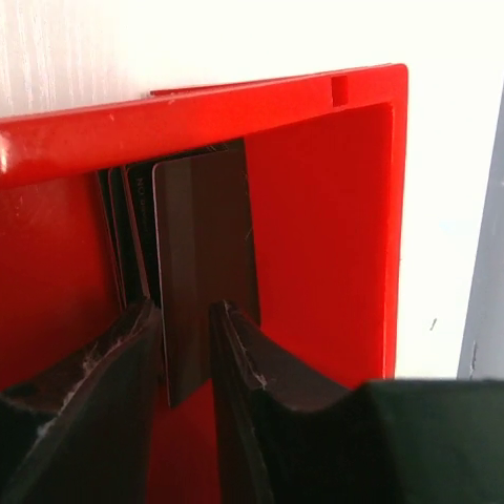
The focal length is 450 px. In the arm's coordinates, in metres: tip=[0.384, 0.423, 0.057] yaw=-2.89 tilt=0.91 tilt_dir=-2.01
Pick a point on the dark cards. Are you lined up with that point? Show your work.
Dark cards: at (202, 252)
Spot straight below the gripper: (168, 298)
Gap right in the picture ≈ 0.016 m
Gap up in the picture ≈ 0.013 m
Picture right, in the arm's axes = (cos(yaw), sin(yaw)) = (cos(-2.89), sin(-2.89)) = (-0.969, -0.249)
Picture up, in the arm's axes = (-sin(yaw), cos(yaw)) = (0.249, -0.969)
Move = gap right * picture right + gap up * picture up = 0.016 * (-0.969, -0.249) + 0.013 * (0.249, -0.969) = (-0.012, -0.017) m
New position = tip + move = (0.384, 0.423) + (-0.012, -0.017) = (0.372, 0.406) m
Distance to move = sqrt((-0.012)^2 + (-0.017)^2) = 0.021 m
Lined up (within 0.02 m)? 0.021 >= 0.02, so no
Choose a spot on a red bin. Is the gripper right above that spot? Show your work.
Red bin: at (12, 146)
Spot straight below the gripper: (168, 298)
Gap right in the picture ≈ -0.067 m
Gap up in the picture ≈ 0.050 m
Picture right, in the arm's axes = (cos(yaw), sin(yaw)) = (cos(-2.89), sin(-2.89)) = (-0.969, -0.249)
Picture up, in the arm's axes = (-sin(yaw), cos(yaw)) = (0.249, -0.969)
Move = gap right * picture right + gap up * picture up = -0.067 * (-0.969, -0.249) + 0.050 * (0.249, -0.969) = (0.077, -0.032) m
New position = tip + move = (0.384, 0.423) + (0.077, -0.032) = (0.461, 0.391) m
Distance to move = sqrt(0.077^2 + (-0.032)^2) = 0.083 m
Lined up (within 0.02 m)? 0.083 >= 0.02, so no
